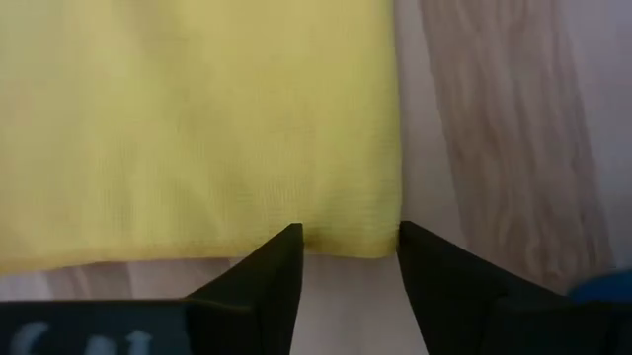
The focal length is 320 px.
For this image, determine the depth of the spot at <99, 47>. I need it in mm. A rough figure will do. Reply in plain English.

The camera sees the spot at <99, 47> at a depth of 120 millimetres.

For this image, determine the depth of the spot at <24, 105>. I need it in mm. A rough figure will do. Reply in plain English.

The camera sees the spot at <24, 105> at a depth of 124 millimetres.

For this image, determine the depth of the spot at <101, 55>. I need it in mm. A rough figure will do. Reply in plain English.

The camera sees the spot at <101, 55> at a depth of 120 millimetres.

For this image, determine the depth of the spot at <378, 309>. I need it in mm. A rough figure will do. Reply in plain English.

The camera sees the spot at <378, 309> at a depth of 116 millimetres.

For this image, determine the depth of the spot at <358, 67>. I need it in mm. A rough figure will do. Reply in plain English.

The camera sees the spot at <358, 67> at a depth of 108 millimetres.

